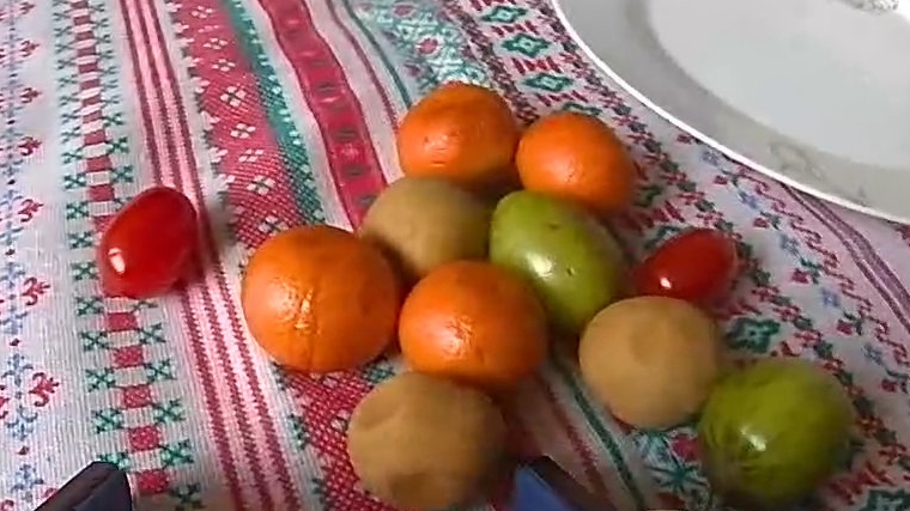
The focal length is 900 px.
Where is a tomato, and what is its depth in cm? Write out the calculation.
Location: (147, 243)
Edge pixels: (147, 189), (147, 296)
Apparent span = 296 − 189 = 107 px
Real span ≈ 2.6 cm
Distance from the camera = focal length × real span ÷ apparent span = 900 × 2.6 ÷ 107 = 21.9 cm
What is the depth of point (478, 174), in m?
0.21
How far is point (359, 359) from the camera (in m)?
0.18
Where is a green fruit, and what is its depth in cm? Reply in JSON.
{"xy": [774, 427], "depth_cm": 14.9}
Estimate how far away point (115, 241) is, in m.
0.20
